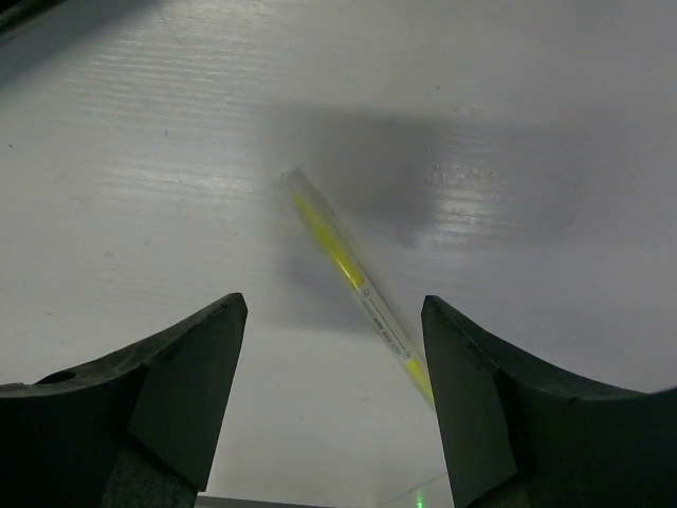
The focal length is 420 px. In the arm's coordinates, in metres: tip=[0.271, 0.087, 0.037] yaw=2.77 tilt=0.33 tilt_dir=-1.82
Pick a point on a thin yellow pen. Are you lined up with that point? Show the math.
Thin yellow pen: at (354, 277)
Going straight down, the gripper lands at: (336, 265)
Error right in the picture ≈ 0.008 m
Error up in the picture ≈ -0.006 m
Picture right, in the arm's axes = (cos(yaw), sin(yaw)) = (cos(2.77), sin(2.77)) = (-0.932, 0.363)
Picture up, in the arm's axes = (-sin(yaw), cos(yaw)) = (-0.363, -0.932)
Move = error right * picture right + error up * picture up = 0.008 * (-0.932, 0.363) + (-0.006) * (-0.363, -0.932) = (-0.005, 0.008) m
Goal = tip + move = (0.271, 0.087) + (-0.005, 0.008) = (0.266, 0.095) m
Distance to move = sqrt((-0.005)^2 + 0.008^2) = 0.009 m
Lined up (within 0.02 m)? 0.009 < 0.02, so yes
